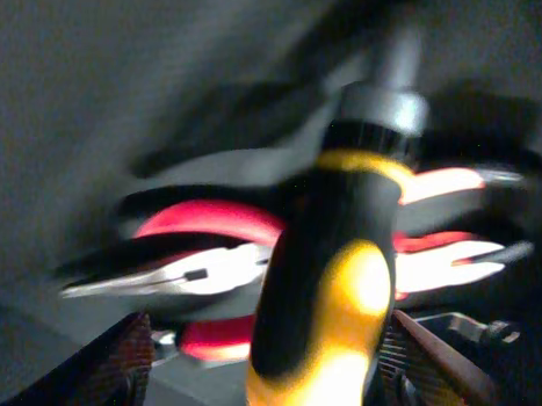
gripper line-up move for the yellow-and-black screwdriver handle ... 13 mm to the right / 16 mm up
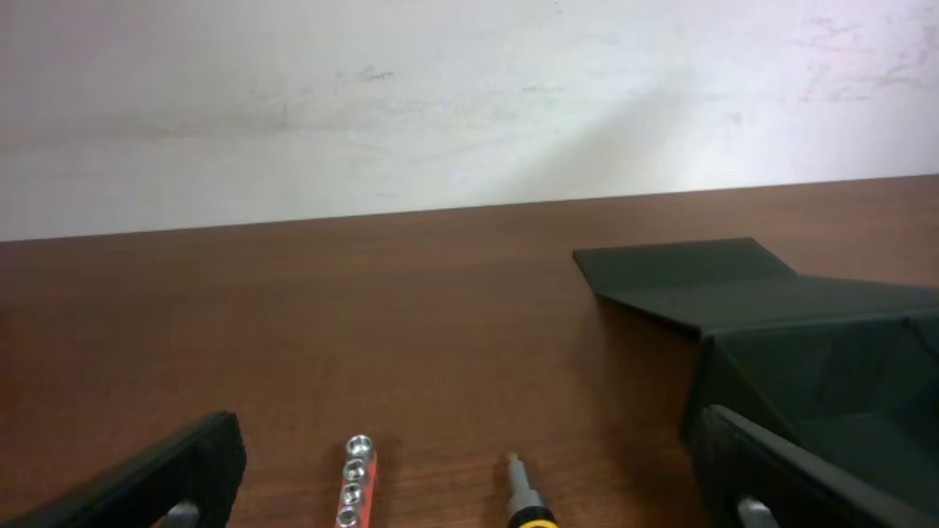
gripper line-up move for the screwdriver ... 29 mm to the right / 143 mm down
